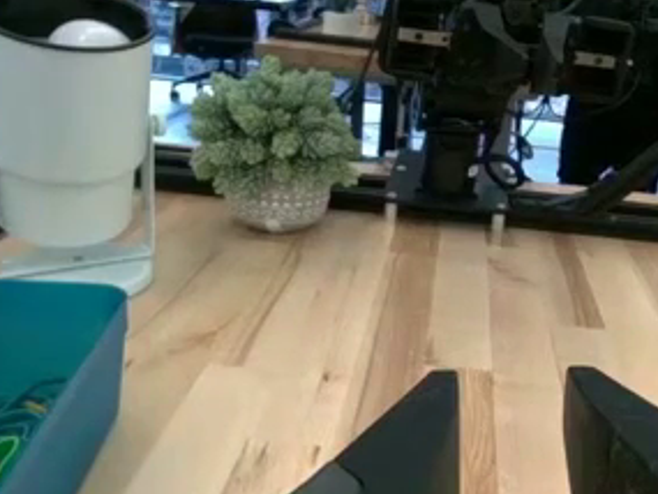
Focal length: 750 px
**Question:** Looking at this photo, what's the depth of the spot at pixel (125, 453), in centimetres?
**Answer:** 38.9 centimetres

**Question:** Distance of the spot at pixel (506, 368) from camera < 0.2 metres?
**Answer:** no

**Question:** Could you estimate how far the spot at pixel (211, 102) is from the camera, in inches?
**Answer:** 25.5 inches

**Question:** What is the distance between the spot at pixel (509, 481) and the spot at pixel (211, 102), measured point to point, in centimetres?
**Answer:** 41.3 centimetres

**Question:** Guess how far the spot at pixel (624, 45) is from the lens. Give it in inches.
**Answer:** 21.8 inches

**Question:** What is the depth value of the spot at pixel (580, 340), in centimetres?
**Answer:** 51.3 centimetres

